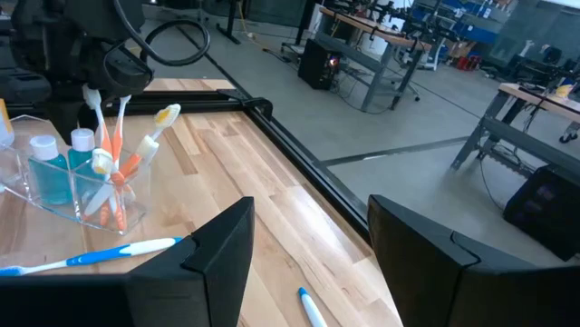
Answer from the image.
Along the approach direction, how far must the gripper still advance to reach the white-blue toothbrush at x=146, y=246?
[1] 7.6 inches
[2] 4.0 inches
Answer: [1]
Would the gripper have to move left or right to meet the white-blue toothbrush at x=146, y=246?
[1] left
[2] right
Answer: [1]
To aim at the white-blue toothbrush at x=146, y=246, must I shift up or down in what my camera sees?
[1] down
[2] up
Answer: [1]
